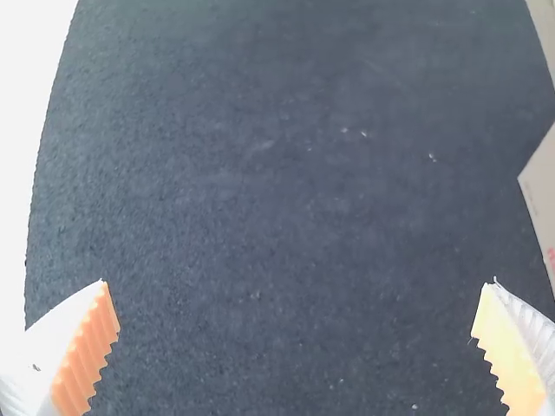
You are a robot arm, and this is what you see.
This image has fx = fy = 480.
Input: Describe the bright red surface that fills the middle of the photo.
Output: The surface filling the middle isn't bright red; it's a dark blue-grey.
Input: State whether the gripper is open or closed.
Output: Wide open
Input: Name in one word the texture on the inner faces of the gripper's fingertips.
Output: Ridged
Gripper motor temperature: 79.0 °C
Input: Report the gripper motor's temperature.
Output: 79.0 °C
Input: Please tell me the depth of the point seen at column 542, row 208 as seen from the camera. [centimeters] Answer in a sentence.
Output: The point seen at column 542, row 208 sits 34.5 centimetres from the camera.
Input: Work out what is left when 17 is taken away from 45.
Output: 28
